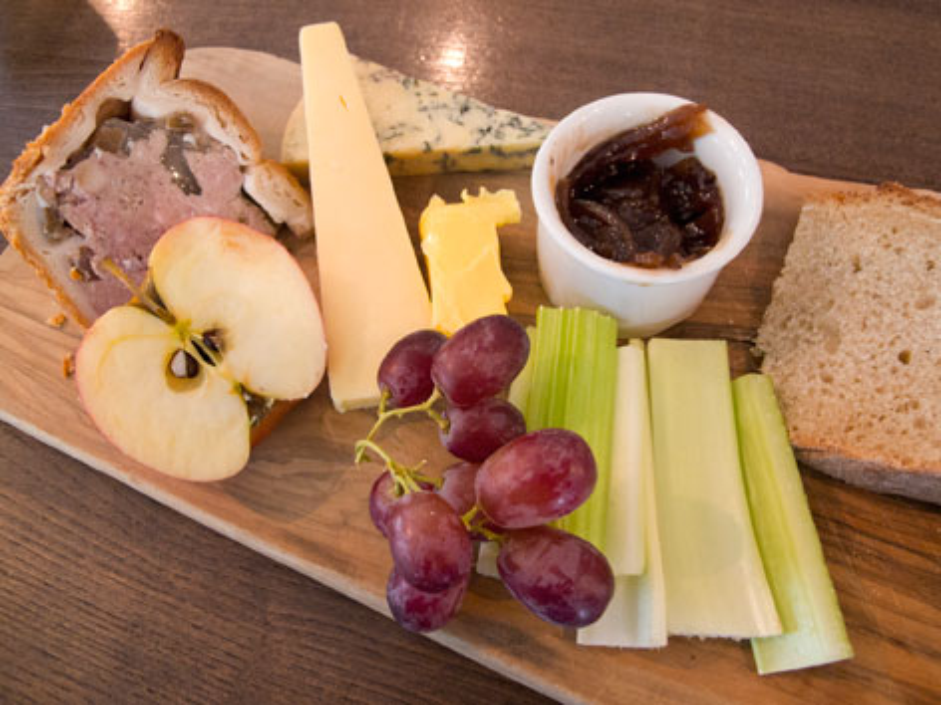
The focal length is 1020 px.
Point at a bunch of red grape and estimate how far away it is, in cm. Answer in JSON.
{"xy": [481, 486], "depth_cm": 25.4}
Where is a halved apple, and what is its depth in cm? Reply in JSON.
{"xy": [202, 349], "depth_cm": 28.4}
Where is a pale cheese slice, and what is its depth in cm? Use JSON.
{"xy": [353, 226], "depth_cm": 31.9}
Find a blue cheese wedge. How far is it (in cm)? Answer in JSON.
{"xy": [429, 128], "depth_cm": 34.0}
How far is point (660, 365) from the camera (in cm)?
29.7
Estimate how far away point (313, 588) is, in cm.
30.0
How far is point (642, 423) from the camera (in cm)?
28.4
